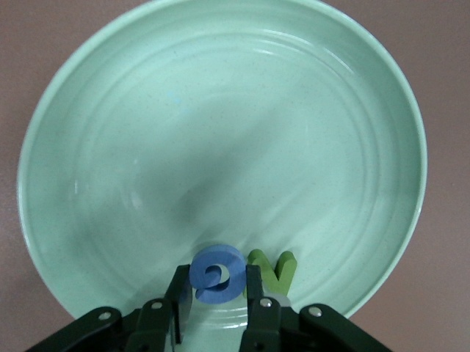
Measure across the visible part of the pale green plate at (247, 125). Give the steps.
Real size ≈ 18.8 cm
Edges: (20, 158), (425, 157)
Size in the image = √((425 − 20)² + (158 − 157)²) = 405 px
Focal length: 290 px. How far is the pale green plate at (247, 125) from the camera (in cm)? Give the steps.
Distance = focal length × real size ÷ size in the image = 290 × 18.8 ÷ 405 = 13.5 cm
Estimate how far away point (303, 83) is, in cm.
14.2
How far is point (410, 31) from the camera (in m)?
0.149
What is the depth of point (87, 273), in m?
0.148
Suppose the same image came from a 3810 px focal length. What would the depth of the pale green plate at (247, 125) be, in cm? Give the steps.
Distance = focal length × real size ÷ size in the image = 3810 × 18.8 ÷ 405 = 176.9 cm
